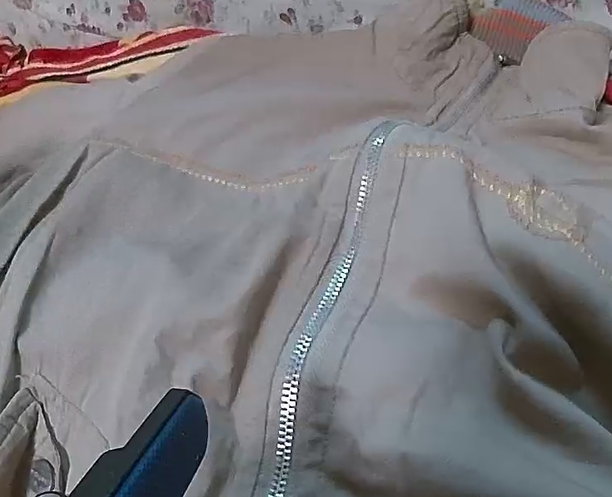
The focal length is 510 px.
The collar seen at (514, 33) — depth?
Approx. 30.2 cm
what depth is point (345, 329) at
Approx. 18.5 cm
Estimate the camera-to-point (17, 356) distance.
Approx. 20.5 cm
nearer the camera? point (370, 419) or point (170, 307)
Point (370, 419)
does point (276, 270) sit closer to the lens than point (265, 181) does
Yep
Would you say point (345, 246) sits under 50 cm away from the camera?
Yep
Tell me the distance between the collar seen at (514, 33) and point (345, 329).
Approx. 24.2 cm
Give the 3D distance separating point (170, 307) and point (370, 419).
Approx. 8.9 cm
